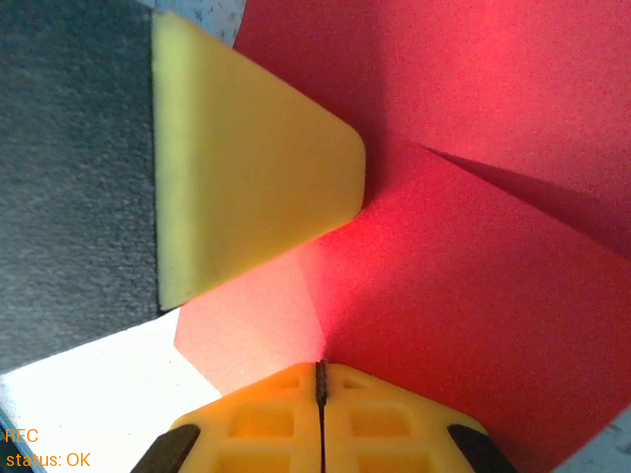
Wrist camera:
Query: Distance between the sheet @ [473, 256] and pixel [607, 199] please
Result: roughly 2.1 centimetres
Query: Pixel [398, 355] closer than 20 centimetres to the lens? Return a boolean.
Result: true
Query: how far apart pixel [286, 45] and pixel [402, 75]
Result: roughly 2.8 centimetres
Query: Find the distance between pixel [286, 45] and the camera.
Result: roughly 8.1 centimetres
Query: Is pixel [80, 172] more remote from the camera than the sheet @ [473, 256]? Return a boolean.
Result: false
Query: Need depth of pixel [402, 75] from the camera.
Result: roughly 6.8 centimetres
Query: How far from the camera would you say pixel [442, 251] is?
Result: roughly 7.1 centimetres
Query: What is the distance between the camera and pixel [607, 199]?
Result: roughly 5.5 centimetres
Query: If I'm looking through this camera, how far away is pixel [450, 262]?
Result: roughly 7.1 centimetres
